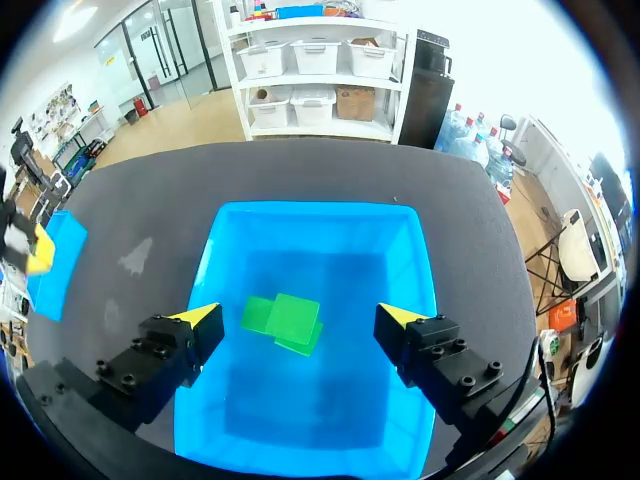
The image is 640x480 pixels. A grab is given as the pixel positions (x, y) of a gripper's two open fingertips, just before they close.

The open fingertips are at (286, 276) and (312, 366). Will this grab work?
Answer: Yes

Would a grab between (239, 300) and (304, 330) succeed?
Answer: No

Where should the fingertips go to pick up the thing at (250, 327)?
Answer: [[257, 347], [309, 290]]

